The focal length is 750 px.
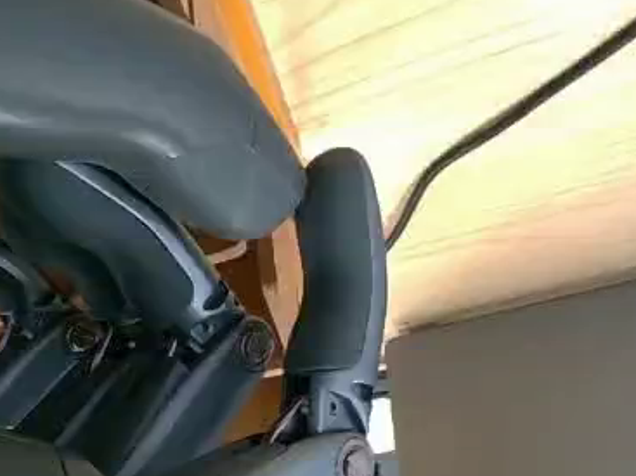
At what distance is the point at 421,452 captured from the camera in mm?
353

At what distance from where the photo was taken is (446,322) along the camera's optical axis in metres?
0.398

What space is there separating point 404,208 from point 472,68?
7.1 centimetres

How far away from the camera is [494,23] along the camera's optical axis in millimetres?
249

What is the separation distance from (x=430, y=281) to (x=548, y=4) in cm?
15.3

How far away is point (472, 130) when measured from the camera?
287 mm

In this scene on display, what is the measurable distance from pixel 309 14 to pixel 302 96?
0.033 meters

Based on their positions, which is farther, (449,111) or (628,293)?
(628,293)

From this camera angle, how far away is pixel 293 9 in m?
0.239

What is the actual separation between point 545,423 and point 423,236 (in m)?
0.103

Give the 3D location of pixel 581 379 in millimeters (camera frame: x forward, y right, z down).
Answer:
(348, 123, 67)

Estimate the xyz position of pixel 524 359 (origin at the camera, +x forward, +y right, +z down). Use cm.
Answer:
(36.6, 10.1, 6.0)

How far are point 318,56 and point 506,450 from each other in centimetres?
19.9

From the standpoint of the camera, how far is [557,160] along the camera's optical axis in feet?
0.993

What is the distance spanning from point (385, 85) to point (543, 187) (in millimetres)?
92

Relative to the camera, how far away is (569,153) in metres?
0.300

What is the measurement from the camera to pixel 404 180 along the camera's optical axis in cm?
30.5

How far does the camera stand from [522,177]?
30.9 centimetres

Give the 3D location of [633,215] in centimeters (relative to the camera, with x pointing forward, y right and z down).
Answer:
(33.5, 13.9, -1.0)
